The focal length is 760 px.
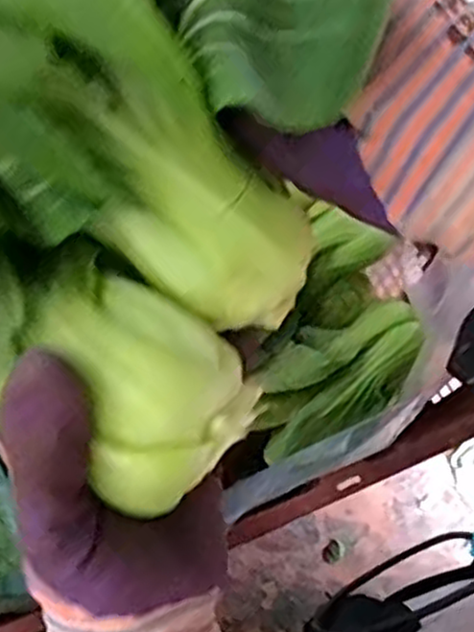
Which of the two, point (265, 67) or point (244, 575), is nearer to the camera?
point (265, 67)

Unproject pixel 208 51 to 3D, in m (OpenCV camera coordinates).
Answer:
(-0.008, -0.069, 0.213)

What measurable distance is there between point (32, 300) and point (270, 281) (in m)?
0.077

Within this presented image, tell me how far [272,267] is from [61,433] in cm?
8.6

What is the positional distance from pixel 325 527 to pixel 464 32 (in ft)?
1.923

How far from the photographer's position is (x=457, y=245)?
10.10 inches

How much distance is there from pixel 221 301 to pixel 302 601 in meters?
0.559

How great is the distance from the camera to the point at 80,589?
0.754 feet

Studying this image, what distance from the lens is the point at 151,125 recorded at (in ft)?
0.763

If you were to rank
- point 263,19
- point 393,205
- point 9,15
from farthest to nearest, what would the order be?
point 393,205 > point 263,19 > point 9,15

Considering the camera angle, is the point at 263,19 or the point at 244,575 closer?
the point at 263,19

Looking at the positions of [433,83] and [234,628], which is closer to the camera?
[433,83]

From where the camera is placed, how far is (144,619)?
0.242 m

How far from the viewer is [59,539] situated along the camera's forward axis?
0.726 ft

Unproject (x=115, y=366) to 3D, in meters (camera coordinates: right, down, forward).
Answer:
(-0.037, 0.016, 0.229)

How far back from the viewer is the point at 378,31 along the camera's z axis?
0.226 meters

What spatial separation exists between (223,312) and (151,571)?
0.298ft

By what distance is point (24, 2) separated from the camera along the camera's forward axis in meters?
0.201

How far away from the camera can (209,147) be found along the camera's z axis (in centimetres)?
24.0

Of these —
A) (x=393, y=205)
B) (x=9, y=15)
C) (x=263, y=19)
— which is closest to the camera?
(x=9, y=15)

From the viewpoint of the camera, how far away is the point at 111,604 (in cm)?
23.5

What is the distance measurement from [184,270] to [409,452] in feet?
1.107

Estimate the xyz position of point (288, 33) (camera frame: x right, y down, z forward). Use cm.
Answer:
(1.3, -7.6, 22.1)
